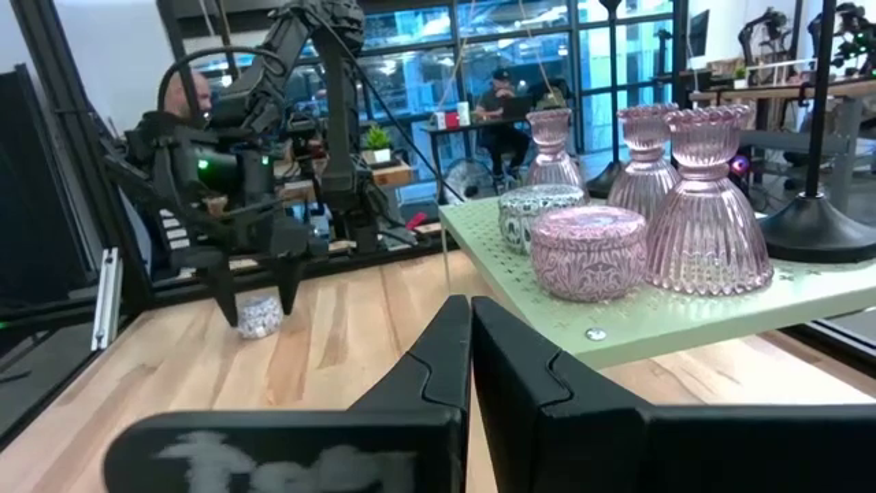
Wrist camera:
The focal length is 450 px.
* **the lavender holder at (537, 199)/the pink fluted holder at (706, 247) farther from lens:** lavender holder
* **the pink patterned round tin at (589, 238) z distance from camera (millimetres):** 226
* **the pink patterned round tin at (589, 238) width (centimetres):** 6.0
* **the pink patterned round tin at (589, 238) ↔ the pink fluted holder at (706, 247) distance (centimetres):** 6.4
